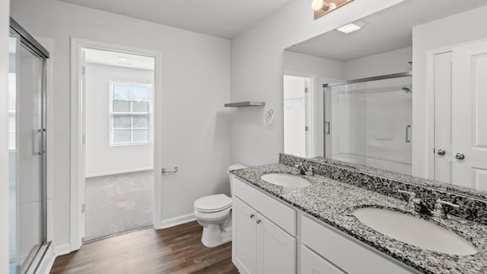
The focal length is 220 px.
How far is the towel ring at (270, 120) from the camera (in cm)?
232.0
